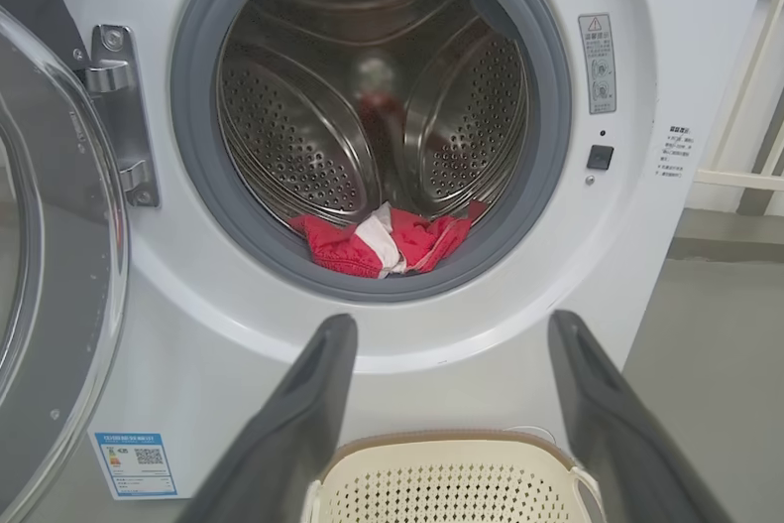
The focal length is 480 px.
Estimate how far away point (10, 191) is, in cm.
26.7
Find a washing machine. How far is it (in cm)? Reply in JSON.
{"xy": [254, 66], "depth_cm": 70.0}
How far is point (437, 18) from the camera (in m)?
0.651
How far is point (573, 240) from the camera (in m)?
0.499
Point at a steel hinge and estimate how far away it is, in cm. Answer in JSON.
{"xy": [113, 83], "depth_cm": 34.5}
